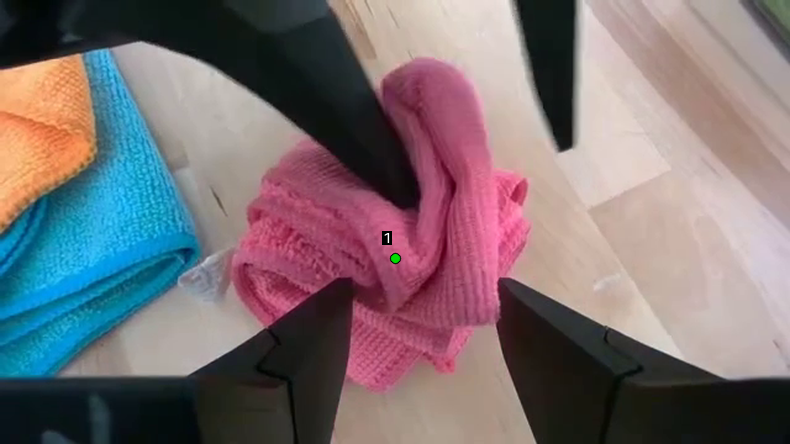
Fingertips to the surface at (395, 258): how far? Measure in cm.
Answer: The gap from the gripper tips to the surface at (395, 258) is around 2.1 cm.
